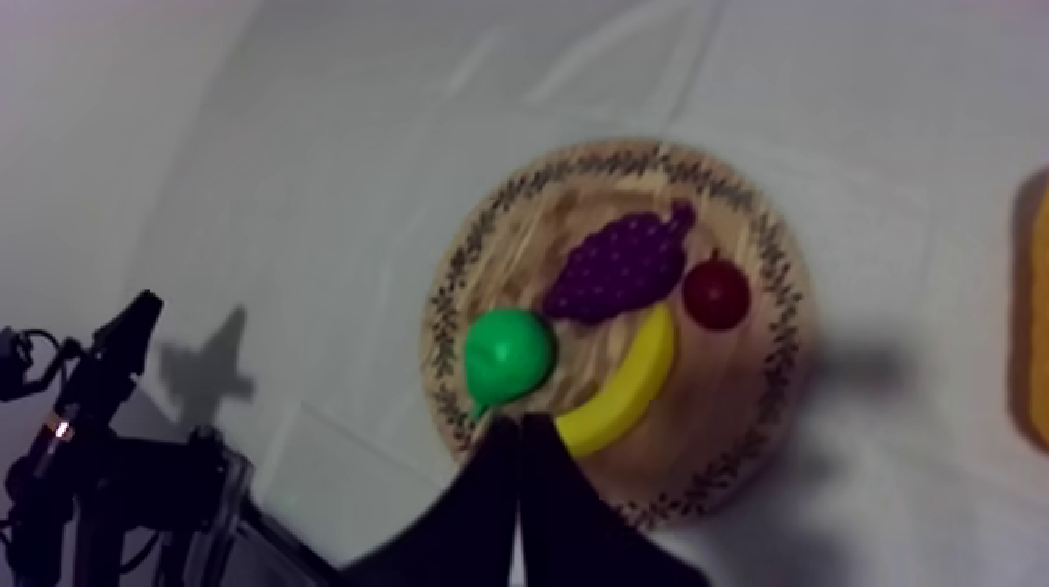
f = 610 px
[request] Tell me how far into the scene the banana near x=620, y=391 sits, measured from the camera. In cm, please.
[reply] It's 40.2 centimeters away.
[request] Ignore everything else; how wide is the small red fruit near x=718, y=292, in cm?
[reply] Something like 4.9 centimeters.
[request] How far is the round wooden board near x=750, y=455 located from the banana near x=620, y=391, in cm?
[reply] I'd say 9.9 centimeters.
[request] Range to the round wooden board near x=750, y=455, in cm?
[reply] The depth is 38.1 centimeters.
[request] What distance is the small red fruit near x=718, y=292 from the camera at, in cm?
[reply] The camera is 38.9 centimeters from the small red fruit near x=718, y=292.
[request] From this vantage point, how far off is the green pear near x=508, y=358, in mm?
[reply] Its depth is about 429 millimeters.
